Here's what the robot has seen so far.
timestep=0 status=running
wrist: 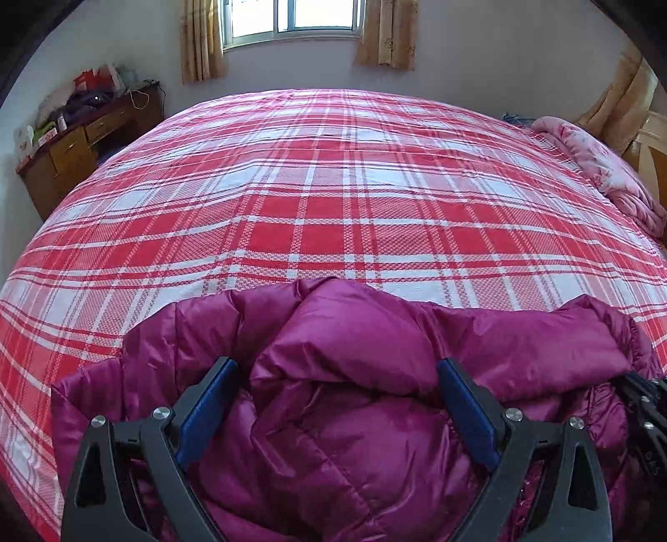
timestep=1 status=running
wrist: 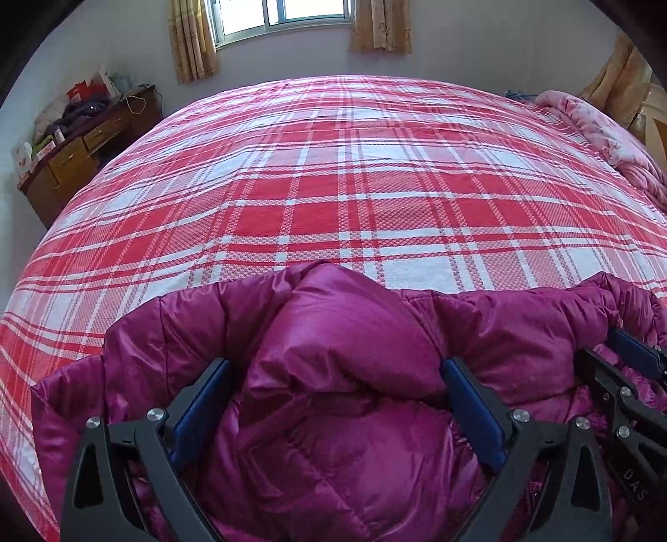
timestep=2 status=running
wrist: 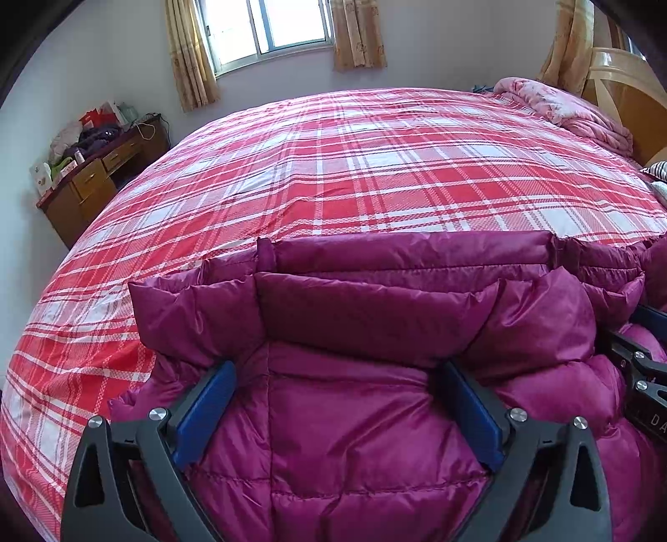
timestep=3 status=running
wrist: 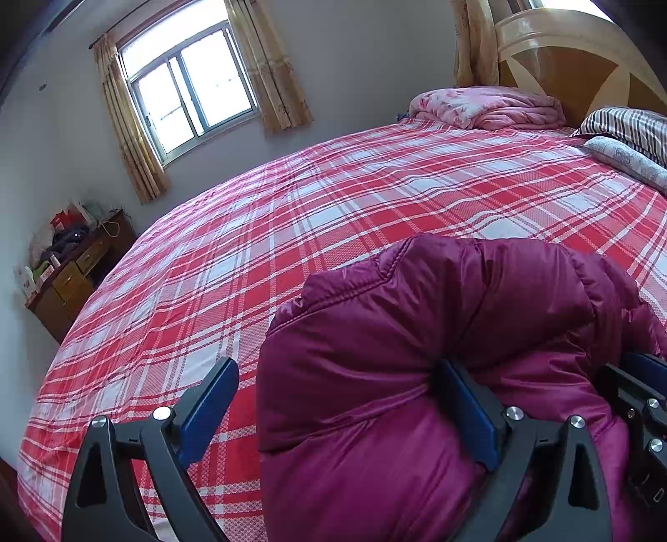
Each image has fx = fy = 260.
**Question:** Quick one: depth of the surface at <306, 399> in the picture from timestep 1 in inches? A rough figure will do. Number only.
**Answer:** 3

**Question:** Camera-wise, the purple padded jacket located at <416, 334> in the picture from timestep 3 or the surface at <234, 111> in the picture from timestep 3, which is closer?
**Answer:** purple padded jacket located at <416, 334> in the picture from timestep 3

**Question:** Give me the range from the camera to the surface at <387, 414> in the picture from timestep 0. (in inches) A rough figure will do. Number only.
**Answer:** 3

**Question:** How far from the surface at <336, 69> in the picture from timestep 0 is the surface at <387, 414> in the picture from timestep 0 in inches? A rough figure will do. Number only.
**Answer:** 74

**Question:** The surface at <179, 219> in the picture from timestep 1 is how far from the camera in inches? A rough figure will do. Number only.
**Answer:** 7

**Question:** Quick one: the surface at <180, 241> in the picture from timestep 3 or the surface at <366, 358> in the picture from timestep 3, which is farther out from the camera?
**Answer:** surface at <180, 241> in the picture from timestep 3

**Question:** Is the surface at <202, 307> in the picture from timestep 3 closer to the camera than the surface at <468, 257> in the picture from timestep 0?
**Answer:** no

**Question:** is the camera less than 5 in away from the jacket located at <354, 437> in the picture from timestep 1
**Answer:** yes

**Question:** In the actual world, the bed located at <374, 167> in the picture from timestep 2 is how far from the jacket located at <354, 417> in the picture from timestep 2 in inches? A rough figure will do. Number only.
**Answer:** 10

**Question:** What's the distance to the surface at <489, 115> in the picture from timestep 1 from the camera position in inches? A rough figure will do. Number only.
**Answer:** 14

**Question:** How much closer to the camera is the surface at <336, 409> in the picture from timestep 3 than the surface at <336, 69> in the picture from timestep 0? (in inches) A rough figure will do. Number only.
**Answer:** 45

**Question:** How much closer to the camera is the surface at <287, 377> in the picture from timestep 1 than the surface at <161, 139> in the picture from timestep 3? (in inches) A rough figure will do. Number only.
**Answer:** 59

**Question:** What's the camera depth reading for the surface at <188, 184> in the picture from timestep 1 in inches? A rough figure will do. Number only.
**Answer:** 9

